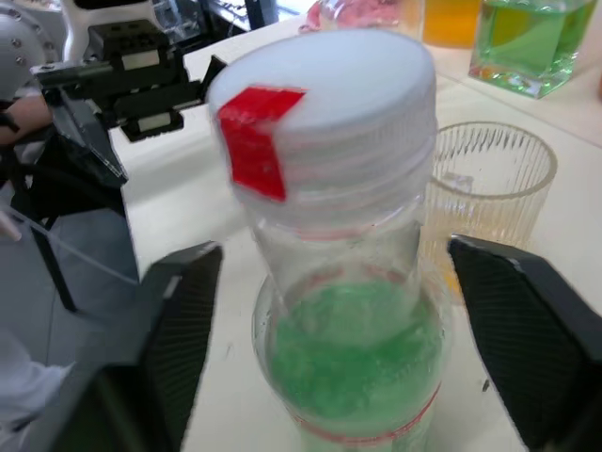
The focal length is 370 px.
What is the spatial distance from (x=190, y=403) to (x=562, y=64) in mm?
468

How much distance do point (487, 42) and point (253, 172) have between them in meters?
0.432

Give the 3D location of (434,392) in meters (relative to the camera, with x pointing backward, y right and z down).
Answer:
(-0.114, 0.042, 0.053)

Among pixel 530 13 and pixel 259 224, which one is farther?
pixel 530 13

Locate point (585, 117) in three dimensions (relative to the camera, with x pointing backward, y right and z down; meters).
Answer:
(-0.354, 0.279, -0.105)

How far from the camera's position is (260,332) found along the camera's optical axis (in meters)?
0.117

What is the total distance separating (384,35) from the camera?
76 mm

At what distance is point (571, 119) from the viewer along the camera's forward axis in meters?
0.356

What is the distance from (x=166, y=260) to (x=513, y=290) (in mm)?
72

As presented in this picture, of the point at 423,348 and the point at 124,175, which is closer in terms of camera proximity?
the point at 423,348

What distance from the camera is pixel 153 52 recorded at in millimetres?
201

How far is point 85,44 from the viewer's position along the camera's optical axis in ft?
0.696

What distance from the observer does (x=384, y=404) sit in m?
0.104

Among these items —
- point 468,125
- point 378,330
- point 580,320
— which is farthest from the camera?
point 468,125

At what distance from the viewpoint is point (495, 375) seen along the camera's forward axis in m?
0.081

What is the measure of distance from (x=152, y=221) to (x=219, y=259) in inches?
10.50

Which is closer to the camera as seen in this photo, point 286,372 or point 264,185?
point 264,185

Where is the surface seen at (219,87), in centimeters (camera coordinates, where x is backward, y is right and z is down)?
(-6.3, -1.4, -2.4)

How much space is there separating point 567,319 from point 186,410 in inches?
2.88

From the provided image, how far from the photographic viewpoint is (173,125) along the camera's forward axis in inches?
9.25

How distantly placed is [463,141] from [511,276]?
0.165 metres

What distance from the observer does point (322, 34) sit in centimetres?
7.6

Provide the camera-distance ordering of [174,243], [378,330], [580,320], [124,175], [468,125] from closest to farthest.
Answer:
[580,320], [378,330], [124,175], [468,125], [174,243]
